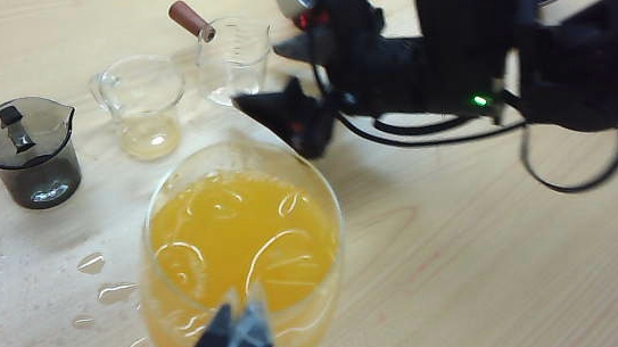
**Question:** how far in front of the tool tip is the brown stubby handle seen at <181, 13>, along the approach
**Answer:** 38 cm

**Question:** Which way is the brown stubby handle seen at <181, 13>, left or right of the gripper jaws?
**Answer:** left

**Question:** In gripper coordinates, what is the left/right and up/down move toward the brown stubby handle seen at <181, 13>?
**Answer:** left 9 cm, down 6 cm

